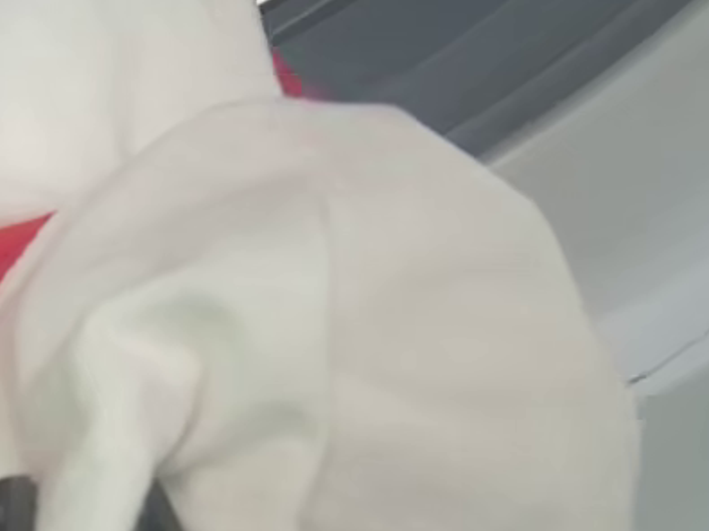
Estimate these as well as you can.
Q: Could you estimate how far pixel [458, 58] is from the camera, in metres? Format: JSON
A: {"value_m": 0.253}
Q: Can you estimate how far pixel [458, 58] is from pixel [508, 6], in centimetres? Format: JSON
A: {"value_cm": 1.9}
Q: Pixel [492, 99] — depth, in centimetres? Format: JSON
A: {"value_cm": 24.1}
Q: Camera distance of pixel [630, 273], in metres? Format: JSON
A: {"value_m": 0.252}
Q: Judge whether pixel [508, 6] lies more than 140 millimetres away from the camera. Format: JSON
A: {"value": true}
